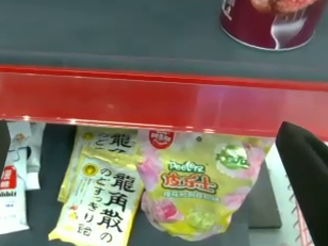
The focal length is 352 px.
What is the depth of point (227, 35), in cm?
24.8
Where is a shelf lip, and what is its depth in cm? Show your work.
Location: (94, 92)
Edges: (99, 124), (102, 73)
Span in the image = sqrt((102 - 99)^2 + (124 - 73)^2) = 51 px
Actual span ≈ 3.7 cm
Distance = focal length * actual span / span in the image = 352 * 3.7 / 51 = 25.5 cm
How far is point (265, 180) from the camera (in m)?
1.14
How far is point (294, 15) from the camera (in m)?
0.21
